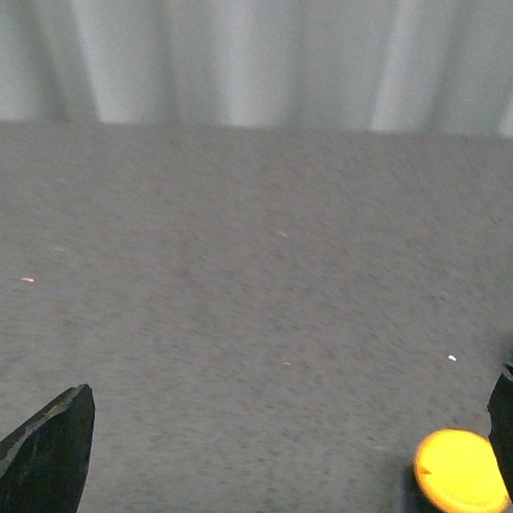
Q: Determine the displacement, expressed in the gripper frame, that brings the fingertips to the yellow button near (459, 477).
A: Right 81 millimeters, down 92 millimeters, forward 53 millimeters
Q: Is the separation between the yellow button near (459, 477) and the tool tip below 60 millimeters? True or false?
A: False
